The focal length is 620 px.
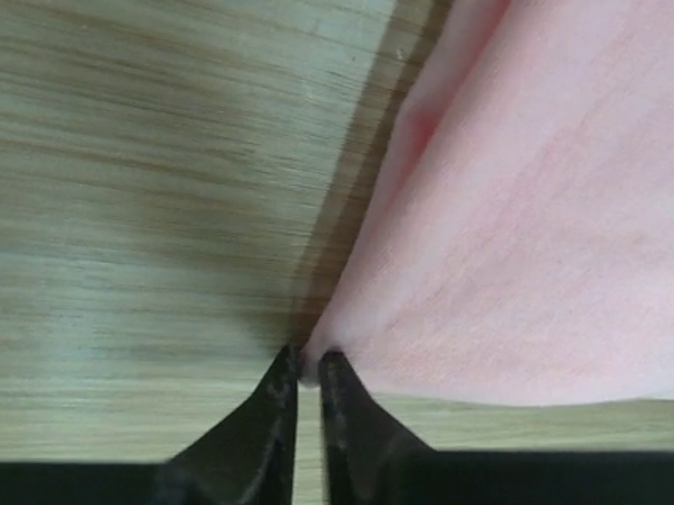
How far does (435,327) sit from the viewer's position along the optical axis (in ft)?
0.489

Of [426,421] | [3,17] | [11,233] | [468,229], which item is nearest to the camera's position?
[3,17]

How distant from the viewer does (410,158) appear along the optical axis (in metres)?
0.117

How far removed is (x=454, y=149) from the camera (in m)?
0.114

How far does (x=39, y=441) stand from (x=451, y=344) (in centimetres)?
10.3

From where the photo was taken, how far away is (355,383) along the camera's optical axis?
0.387 feet

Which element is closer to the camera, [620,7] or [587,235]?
[620,7]

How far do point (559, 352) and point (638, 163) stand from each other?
61 mm

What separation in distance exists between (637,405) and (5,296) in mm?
218

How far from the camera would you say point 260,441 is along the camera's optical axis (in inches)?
3.44

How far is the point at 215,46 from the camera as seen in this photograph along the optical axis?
3.72 inches

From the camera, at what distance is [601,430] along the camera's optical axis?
237 mm

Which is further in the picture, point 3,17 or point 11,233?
point 11,233

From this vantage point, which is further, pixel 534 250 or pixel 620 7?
pixel 534 250

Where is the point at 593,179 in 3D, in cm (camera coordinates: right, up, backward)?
(5.4, 1.5, -13.1)

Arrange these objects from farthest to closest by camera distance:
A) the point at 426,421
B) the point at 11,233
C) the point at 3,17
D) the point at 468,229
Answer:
the point at 426,421
the point at 468,229
the point at 11,233
the point at 3,17

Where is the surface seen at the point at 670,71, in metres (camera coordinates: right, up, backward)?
(0.063, 0.034, -0.118)

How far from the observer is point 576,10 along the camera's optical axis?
102 millimetres

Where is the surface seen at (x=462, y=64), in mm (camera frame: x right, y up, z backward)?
(21, 32, -107)

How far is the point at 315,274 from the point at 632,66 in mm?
73

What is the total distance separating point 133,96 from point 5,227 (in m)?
0.033

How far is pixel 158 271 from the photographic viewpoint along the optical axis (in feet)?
0.392

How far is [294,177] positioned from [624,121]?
0.217 ft
